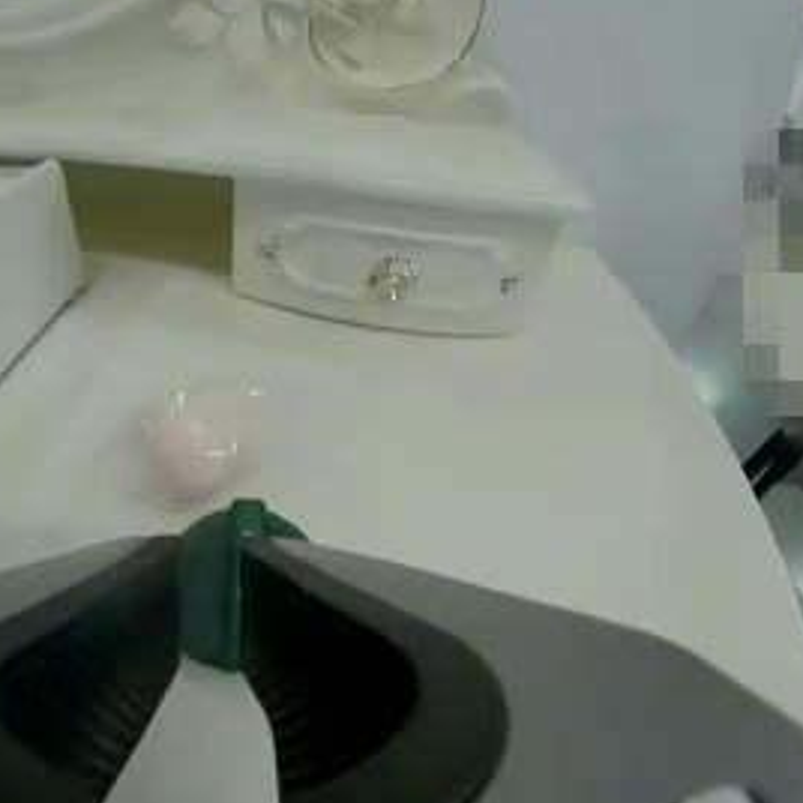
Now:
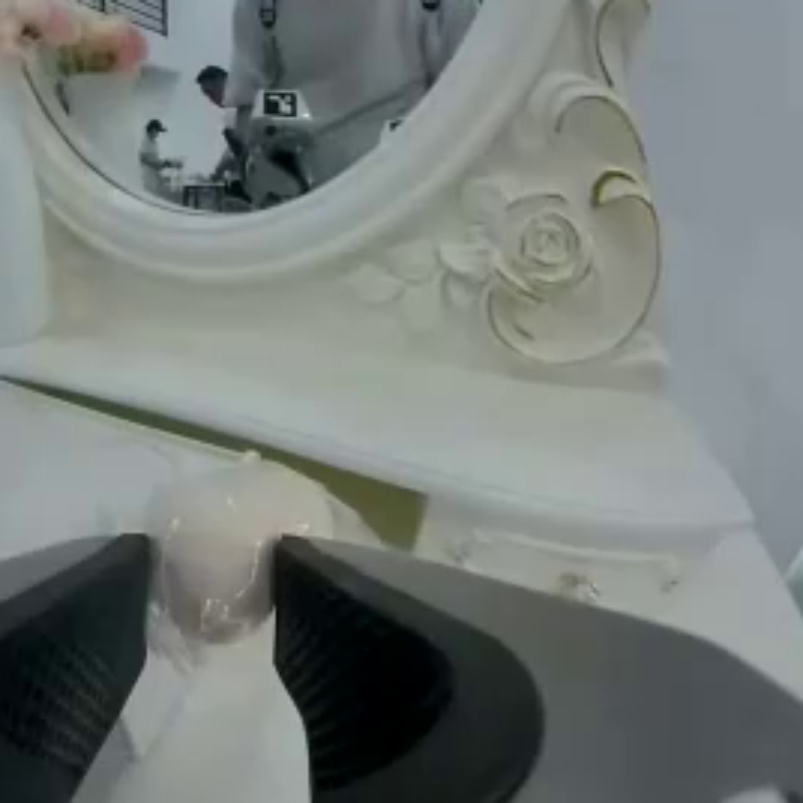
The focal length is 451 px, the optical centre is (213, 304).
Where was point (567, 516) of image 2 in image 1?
[371, 187]
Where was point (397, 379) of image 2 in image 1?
[223, 112]
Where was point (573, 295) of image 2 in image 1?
[397, 17]
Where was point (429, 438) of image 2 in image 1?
[236, 139]
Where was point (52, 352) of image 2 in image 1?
out of view
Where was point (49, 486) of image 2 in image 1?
out of view
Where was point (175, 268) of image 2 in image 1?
[7, 40]
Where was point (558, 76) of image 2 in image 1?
out of view
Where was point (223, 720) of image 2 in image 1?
[31, 419]
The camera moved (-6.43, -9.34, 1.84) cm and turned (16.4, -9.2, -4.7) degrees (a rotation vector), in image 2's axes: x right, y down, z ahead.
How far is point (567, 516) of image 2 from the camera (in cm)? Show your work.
Same point in image 1: (371, 187)
Lens distortion: too large to triangulate
Estimated depth ~ 17.5 cm
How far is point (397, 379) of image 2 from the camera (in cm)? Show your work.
Same point in image 1: (223, 112)
Lens distortion: too large to triangulate
Estimated depth ~ 30.2 cm
